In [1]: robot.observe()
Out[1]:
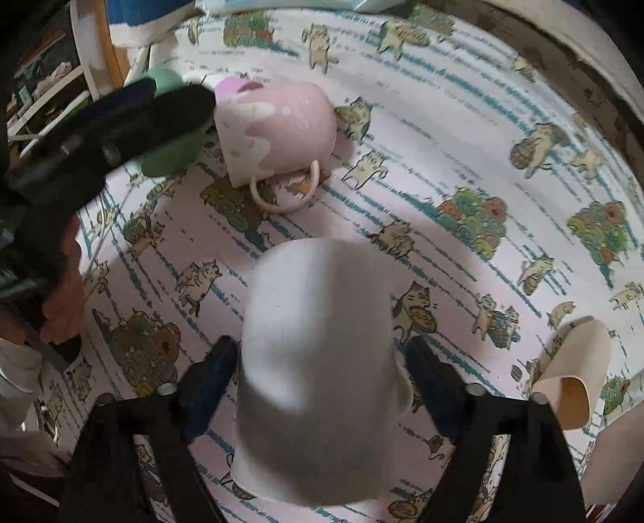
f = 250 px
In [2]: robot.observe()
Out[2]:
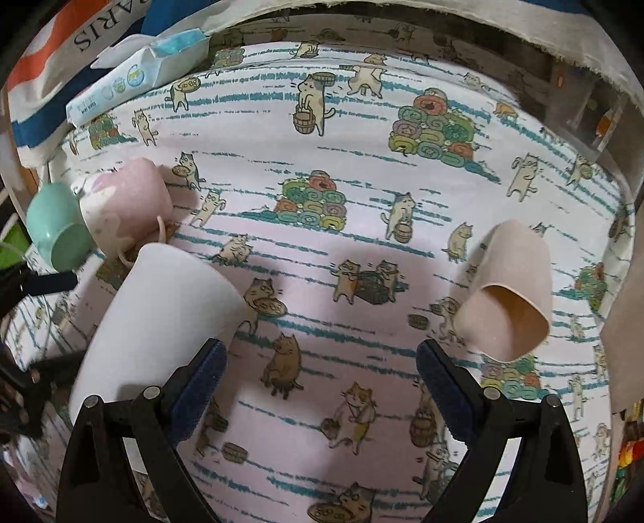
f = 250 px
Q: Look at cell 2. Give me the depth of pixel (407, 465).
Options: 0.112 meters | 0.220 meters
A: 0.112 meters
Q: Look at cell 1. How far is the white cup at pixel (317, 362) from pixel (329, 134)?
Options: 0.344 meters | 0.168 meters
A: 0.168 meters
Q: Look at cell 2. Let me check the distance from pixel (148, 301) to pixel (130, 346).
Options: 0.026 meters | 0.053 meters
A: 0.026 meters
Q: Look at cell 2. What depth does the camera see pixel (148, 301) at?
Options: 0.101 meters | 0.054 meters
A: 0.101 meters
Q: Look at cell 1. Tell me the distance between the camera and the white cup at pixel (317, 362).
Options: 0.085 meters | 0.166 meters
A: 0.085 meters
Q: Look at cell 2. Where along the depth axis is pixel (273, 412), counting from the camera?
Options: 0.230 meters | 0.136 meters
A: 0.136 meters
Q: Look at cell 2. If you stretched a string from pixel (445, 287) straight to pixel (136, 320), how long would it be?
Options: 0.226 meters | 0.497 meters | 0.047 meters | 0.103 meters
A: 0.226 meters
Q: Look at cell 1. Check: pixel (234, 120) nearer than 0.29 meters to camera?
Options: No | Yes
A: Yes
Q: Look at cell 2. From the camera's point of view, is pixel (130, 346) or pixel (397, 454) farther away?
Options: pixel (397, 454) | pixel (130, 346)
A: pixel (397, 454)
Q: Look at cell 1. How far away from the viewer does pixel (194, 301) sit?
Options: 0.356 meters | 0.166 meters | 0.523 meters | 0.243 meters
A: 0.166 meters
